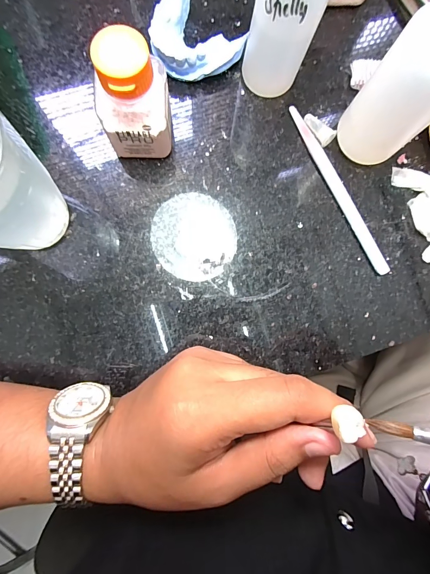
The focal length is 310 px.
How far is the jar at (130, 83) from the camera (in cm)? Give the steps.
Edge pixels: (124, 24), (137, 158)
Real size ~ 8.1 cm
Size in the image = sqrt((137 - 124)**2 + (158 - 24)**2) = 135 px
Depth = focal length * real size / size in the image = 310 * 8.1 / 135 = 18.6 cm
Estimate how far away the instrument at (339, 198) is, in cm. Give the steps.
Edge pixels: (290, 106), (385, 274)
Real size ~ 14.1 cm
Size in the image = sqrt((385 - 290)**2 + (274 - 106)**2) = 193 px
Depth = focal length * real size / size in the image = 310 * 14.1 / 193 = 22.6 cm
